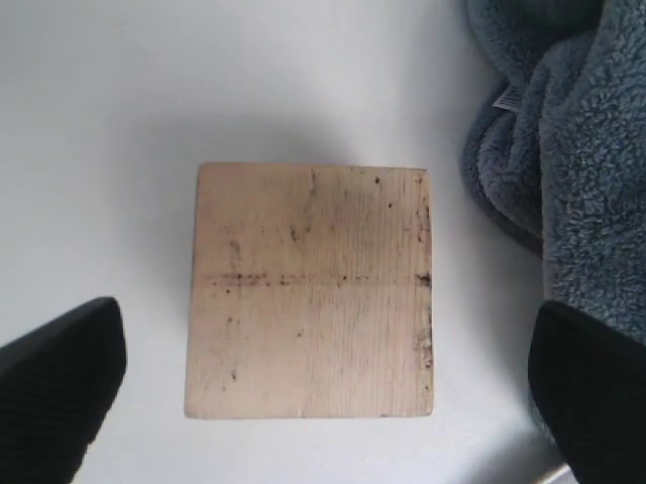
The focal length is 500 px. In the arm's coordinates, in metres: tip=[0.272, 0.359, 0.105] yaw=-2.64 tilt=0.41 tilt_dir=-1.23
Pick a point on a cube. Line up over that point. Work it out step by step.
Cube: at (310, 290)
Spot straight below the gripper: (316, 334)
Gap right in the image ≈ -0.003 m
Gap up in the image ≈ 0.013 m
Image right, in the arm's axes = (cos(yaw), sin(yaw)) = (cos(-2.64), sin(-2.64)) = (-0.877, -0.481)
Image up, in the arm's axes = (-sin(yaw), cos(yaw)) = (0.481, -0.877)
Move = gap right · image right + gap up · image up = -0.003 · (-0.877, -0.481) + 0.013 · (0.481, -0.877) = (0.009, -0.010) m
Target = tip + move = (0.272, 0.359) + (0.009, -0.010) = (0.281, 0.349) m
Length of the move = √(0.009² + (-0.010)²) = 0.013 m
Lined up before moving (within 0.02 m)? 0.013 < 0.02, so yes
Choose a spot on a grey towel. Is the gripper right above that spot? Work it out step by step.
Grey towel: at (577, 180)
Spot straight below the gripper: (316, 334)
Gap right in the image ≈ 0.088 m
Gap up in the image ≈ 0.052 m
Image right, in the arm's axes = (cos(yaw), sin(yaw)) = (cos(-2.64), sin(-2.64)) = (-0.877, -0.481)
Image up, in the arm's axes = (-sin(yaw), cos(yaw)) = (0.481, -0.877)
Move = gap right · image right + gap up · image up = 0.088 · (-0.877, -0.481) + 0.052 · (0.481, -0.877) = (-0.052, -0.088) m
Target = tip + move = (0.272, 0.359) + (-0.052, -0.088) = (0.220, 0.271) m
Length of the move = √((-0.052)² + (-0.088)²) = 0.102 m
Lined up (within 0.02 m)? 0.102 ≥ 0.02, so no
